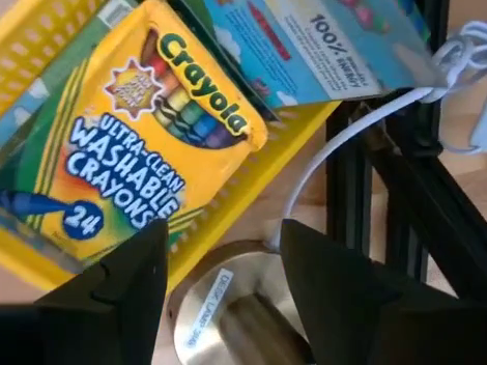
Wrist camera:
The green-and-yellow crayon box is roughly 98 mm across.
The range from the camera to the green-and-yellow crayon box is 140 mm.
